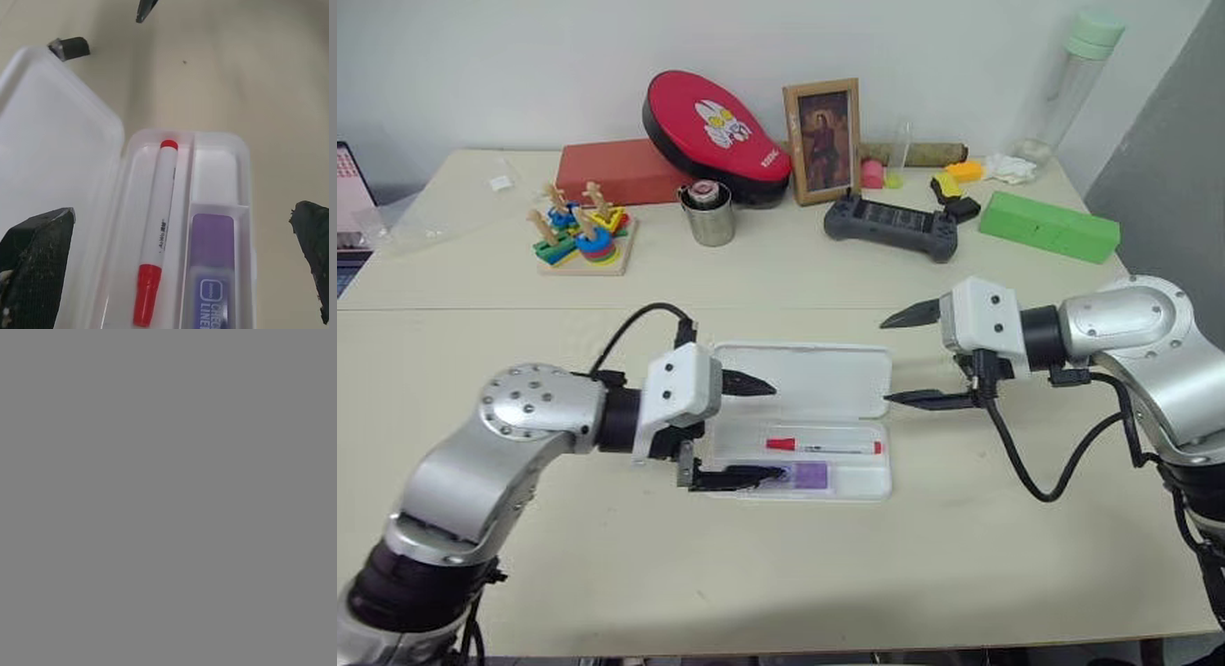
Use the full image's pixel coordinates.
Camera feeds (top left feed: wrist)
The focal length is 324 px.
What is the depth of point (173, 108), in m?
0.27
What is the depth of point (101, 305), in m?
0.18
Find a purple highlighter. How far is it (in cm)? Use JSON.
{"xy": [212, 297], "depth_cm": 17.0}
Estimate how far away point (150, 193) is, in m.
0.22
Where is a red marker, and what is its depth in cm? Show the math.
Location: (155, 237)
Edges: (145, 232), (165, 235)
Apparent span = √((165 − 145)² + (235 − 232)²) = 20 px
Physical span ≈ 1.3 cm
Distance from the camera = focal length × physical span / apparent span = 324 × 1.3 / 20 = 21.1 cm
